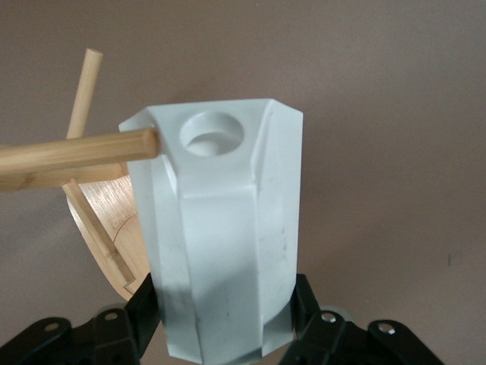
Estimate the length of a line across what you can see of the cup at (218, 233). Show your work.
Actual span ≈ 6.5 cm
Endpoints: (144, 237), (298, 229)
Apparent span = √((298 - 144)² + (237 - 229)²) = 154 px
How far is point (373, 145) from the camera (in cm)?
41.7
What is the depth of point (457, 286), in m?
0.452
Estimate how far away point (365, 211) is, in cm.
41.9
